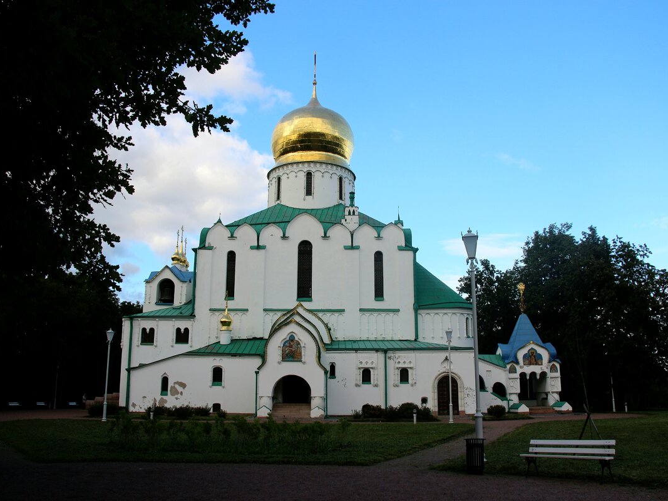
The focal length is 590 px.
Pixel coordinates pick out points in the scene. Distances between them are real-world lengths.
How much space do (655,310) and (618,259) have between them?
4267 mm

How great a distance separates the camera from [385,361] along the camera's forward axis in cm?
2895

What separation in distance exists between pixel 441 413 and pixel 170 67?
23.5 m

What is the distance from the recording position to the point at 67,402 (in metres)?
42.7

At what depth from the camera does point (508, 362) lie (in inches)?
1313

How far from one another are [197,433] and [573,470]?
27.4 ft

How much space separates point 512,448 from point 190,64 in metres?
11.2

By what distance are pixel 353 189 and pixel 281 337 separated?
14.9 metres

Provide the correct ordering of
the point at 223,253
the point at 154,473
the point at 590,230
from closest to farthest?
the point at 154,473 → the point at 223,253 → the point at 590,230

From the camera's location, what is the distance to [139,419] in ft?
82.0

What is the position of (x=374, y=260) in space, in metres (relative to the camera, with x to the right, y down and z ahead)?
(2.28, 0.58, 32.94)

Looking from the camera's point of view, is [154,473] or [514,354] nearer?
[154,473]

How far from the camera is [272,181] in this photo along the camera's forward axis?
3934 cm

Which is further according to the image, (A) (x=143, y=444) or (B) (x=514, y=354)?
(B) (x=514, y=354)

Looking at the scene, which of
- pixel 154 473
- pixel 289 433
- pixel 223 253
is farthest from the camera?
pixel 223 253

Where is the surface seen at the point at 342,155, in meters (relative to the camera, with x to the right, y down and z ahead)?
(0.54, -6.29, 39.12)

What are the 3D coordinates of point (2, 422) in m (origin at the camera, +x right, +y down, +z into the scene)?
(-12.97, 6.73, 23.30)

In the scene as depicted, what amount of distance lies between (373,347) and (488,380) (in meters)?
6.52

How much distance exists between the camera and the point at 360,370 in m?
28.9

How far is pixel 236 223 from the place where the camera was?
3556 centimetres

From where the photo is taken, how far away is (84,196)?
8.73 metres

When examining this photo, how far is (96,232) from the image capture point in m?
9.49

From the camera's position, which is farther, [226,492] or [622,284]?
[622,284]
